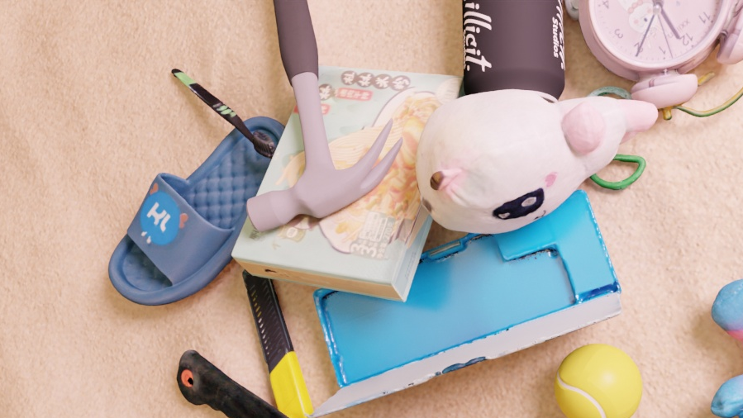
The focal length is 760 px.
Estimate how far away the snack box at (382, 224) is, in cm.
62.2
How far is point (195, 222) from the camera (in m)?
0.648
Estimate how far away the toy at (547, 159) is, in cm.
55.3
